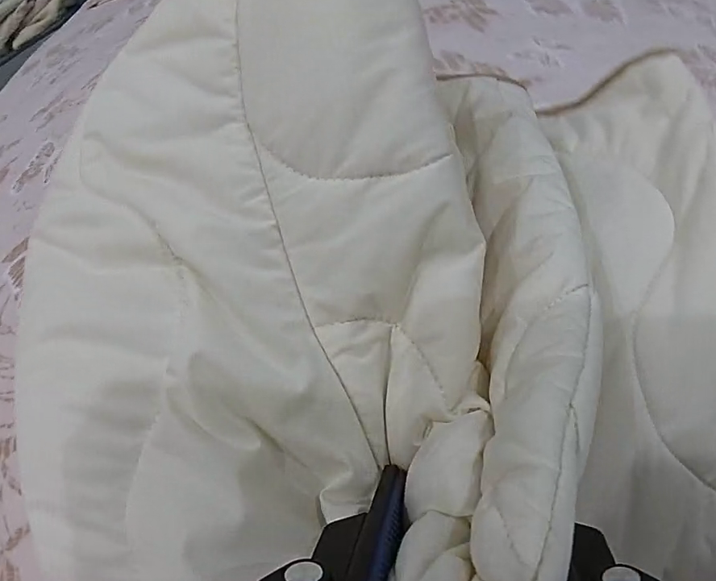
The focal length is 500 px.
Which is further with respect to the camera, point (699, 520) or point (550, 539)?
point (699, 520)

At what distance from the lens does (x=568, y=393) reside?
93mm

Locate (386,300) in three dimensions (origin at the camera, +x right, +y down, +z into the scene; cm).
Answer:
(0.7, 0.3, 12.2)

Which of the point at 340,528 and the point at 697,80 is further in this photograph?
the point at 697,80

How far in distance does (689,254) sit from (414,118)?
98 millimetres

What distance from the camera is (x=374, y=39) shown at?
0.123 meters

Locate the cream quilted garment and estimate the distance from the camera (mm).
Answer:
[270, 219], 126 mm

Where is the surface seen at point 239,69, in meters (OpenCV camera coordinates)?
(-0.037, -0.064, 0.133)

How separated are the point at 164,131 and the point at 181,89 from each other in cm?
1.4

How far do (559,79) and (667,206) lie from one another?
0.828 feet

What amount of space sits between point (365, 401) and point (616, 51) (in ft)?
1.400

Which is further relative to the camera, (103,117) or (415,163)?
(103,117)

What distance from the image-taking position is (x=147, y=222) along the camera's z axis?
0.136 meters

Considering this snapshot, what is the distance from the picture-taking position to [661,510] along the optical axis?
110 millimetres

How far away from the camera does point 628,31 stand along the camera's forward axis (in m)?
0.408

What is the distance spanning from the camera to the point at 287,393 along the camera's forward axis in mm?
116

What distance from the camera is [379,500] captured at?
99mm

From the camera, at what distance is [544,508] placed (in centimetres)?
7.5
